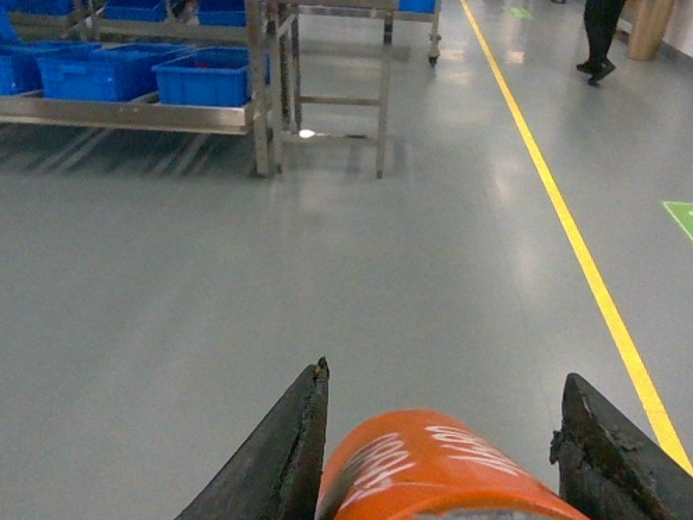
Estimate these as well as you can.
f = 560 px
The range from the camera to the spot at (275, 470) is 0.071 m.
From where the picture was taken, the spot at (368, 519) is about 0.074 m away.
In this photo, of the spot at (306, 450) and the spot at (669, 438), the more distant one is the spot at (669, 438).
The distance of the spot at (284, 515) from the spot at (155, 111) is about 2.438 m.
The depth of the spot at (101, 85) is 2.330 m.
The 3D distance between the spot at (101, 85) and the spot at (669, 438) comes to 2.363 m.
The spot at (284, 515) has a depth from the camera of 0.071 m.
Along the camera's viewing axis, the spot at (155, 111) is 2.298 m out.
